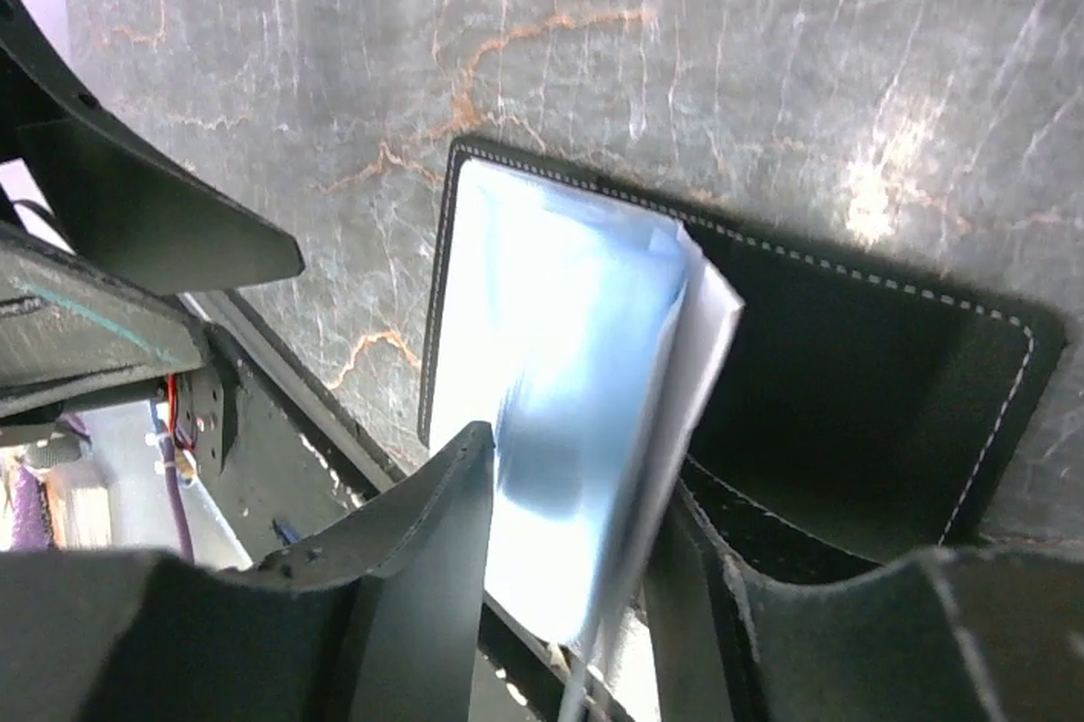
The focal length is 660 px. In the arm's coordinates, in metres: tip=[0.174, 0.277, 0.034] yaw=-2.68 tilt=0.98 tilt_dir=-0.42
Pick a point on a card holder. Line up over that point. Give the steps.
Card holder: pixel (888, 366)
Spot straight below the gripper: (635, 410)
Offset right in the image: about 0.060 m
Offset up in the image: about 0.020 m
Image right, in the arm's axes = (cos(yaw), sin(yaw)) = (cos(-2.68), sin(-2.68)) = (-0.895, -0.445)
Image up, in the arm's axes = (-sin(yaw), cos(yaw)) = (0.445, -0.895)
Move = offset right * image right + offset up * image up = 0.060 * (-0.895, -0.445) + 0.020 * (0.445, -0.895) = (-0.045, -0.045) m
Goal = tip + move = (0.174, 0.277) + (-0.045, -0.045) = (0.129, 0.232) m
Length of the move = sqrt((-0.045)^2 + (-0.045)^2) = 0.064 m
Lined up before moving (within 0.02 m)? 0.064 >= 0.02, so no
